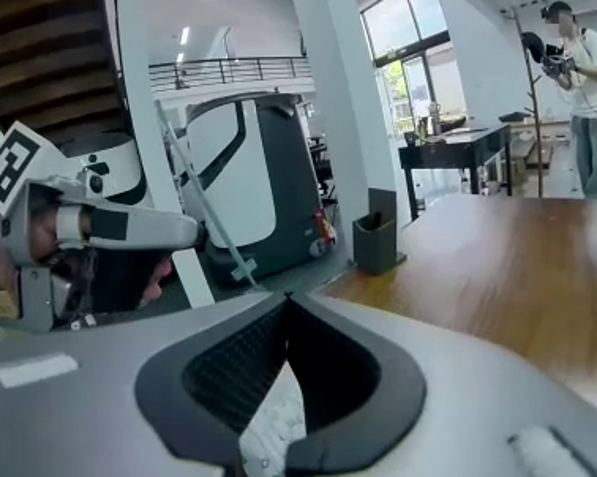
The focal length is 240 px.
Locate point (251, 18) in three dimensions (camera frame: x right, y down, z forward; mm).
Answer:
(-1243, -5808, 4550)

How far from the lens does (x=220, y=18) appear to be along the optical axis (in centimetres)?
419.9

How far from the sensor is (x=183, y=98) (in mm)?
4981

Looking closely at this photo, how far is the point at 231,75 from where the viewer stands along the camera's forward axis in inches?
208.52

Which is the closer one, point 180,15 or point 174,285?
point 174,285

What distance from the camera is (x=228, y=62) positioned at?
513.9 cm

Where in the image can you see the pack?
(272, 436)

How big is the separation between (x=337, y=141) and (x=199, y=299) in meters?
0.962

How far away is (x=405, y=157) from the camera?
1.389 metres

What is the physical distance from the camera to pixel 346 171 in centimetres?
110.5

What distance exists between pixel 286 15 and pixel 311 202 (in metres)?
6.849

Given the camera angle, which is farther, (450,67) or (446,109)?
(446,109)

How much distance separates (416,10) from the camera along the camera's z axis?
3.752m

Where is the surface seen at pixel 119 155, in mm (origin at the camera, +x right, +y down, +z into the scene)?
(-1112, -456, 1185)

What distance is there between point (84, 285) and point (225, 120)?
113.7 centimetres

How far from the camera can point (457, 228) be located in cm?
56.4

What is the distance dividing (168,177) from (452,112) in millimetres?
6164

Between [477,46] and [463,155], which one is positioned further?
[477,46]
